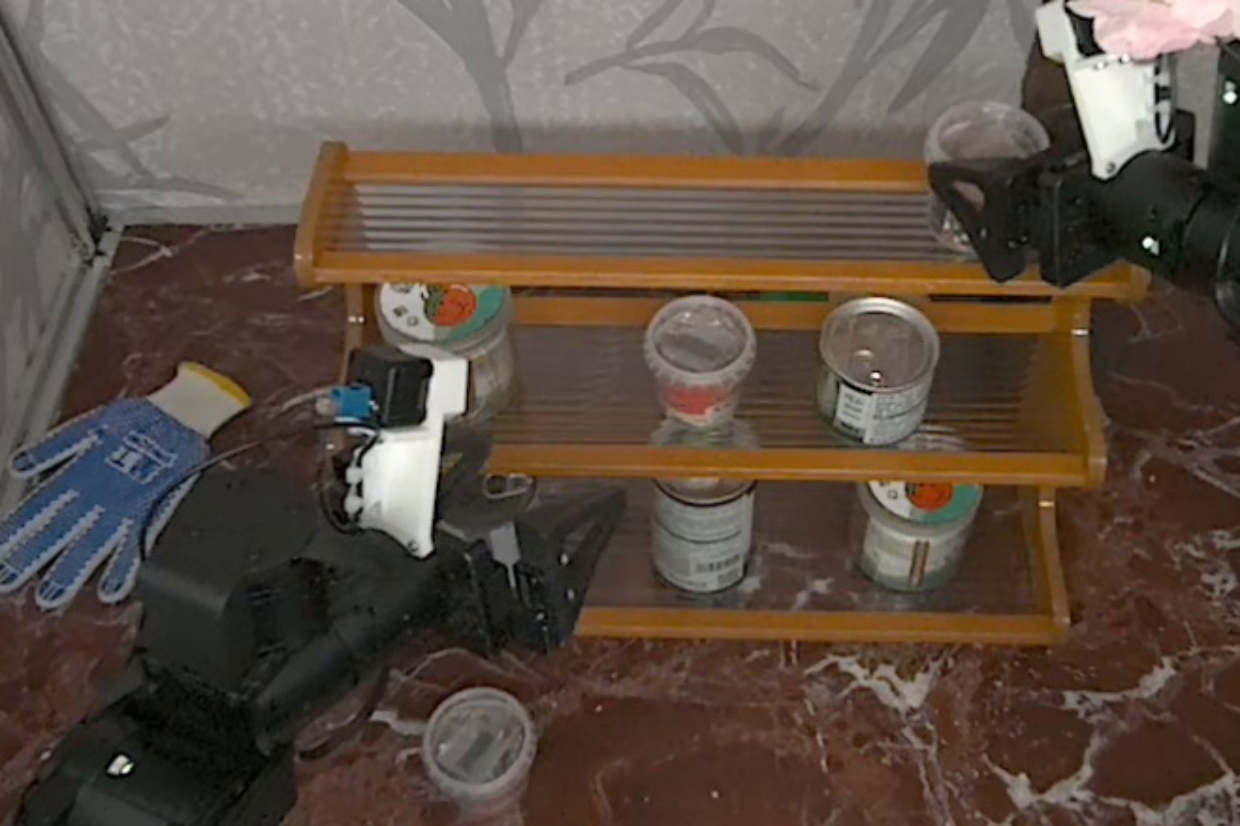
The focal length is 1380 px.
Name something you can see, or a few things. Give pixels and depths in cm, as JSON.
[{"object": "clear seed jar", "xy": [969, 130], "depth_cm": 80.1}, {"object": "orange wooden three-tier shelf", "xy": [813, 411], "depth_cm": 89.4}, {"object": "clear seed jar", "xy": [478, 738], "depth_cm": 86.6}, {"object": "blue white work glove", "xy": [113, 467], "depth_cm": 106.1}, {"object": "jar with red green lid", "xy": [446, 320], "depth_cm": 85.0}, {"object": "clear seed jar middle shelf", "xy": [699, 345], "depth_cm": 86.8}]
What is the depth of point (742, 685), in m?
0.950
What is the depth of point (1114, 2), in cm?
45.6
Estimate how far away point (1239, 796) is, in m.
0.900
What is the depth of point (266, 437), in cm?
109.1
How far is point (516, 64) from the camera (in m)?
1.155
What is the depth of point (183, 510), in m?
0.549
